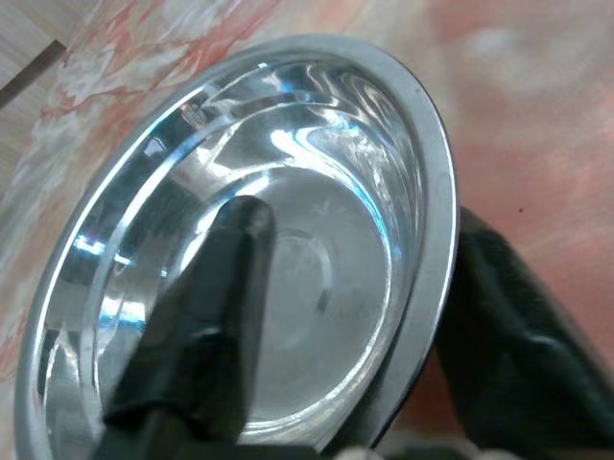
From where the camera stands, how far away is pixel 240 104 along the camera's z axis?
5.69 inches

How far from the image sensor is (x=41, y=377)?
0.418ft

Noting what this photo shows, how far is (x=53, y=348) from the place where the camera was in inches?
5.35

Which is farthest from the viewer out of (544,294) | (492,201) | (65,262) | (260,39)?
(260,39)

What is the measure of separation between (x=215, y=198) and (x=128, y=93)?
234mm

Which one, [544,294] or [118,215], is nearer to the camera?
[544,294]

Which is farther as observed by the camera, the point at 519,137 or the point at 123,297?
the point at 123,297

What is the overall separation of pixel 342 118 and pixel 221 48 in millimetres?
183

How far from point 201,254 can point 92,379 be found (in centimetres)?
10.0

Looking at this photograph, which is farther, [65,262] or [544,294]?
[65,262]

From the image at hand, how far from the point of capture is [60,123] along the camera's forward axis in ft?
1.40

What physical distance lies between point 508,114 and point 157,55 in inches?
12.48

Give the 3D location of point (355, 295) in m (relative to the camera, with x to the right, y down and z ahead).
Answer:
(0.016, 0.022, 0.121)

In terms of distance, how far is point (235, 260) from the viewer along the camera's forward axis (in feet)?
0.23

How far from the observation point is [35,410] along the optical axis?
118 millimetres

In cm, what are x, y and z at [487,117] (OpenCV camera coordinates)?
(5.8, -3.5, 12.1)

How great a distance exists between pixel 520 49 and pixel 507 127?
33 millimetres

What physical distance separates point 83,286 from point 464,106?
0.516ft

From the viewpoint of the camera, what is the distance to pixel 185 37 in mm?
320

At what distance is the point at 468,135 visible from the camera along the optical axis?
121 millimetres

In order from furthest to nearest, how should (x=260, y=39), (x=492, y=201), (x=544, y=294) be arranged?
(x=260, y=39), (x=492, y=201), (x=544, y=294)

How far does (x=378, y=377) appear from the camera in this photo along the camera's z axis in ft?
0.20

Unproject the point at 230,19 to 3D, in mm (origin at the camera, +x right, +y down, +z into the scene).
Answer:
(-55, -154, 283)
